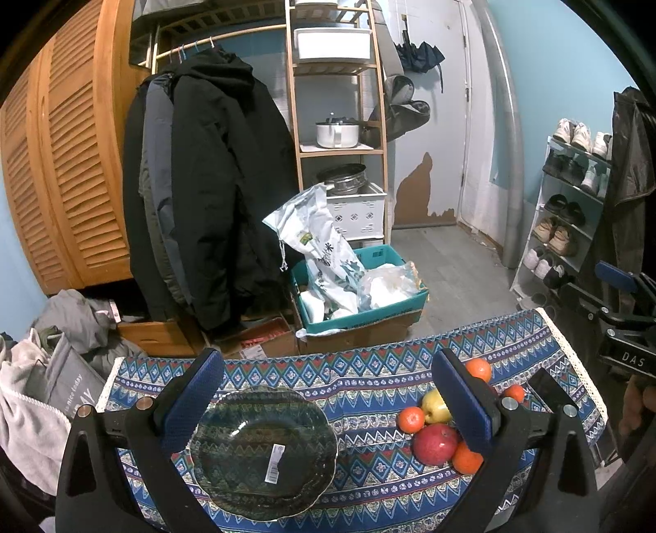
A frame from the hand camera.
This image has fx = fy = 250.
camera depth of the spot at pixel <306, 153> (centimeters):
71.8
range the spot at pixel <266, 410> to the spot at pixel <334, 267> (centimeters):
38.4
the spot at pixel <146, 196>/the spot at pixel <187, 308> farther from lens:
spot at pixel <187, 308>
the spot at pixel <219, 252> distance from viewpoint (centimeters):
57.7
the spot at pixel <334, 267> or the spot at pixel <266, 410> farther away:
spot at pixel <334, 267>
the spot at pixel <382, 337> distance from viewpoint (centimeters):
69.9
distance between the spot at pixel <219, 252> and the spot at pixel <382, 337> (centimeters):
50.1
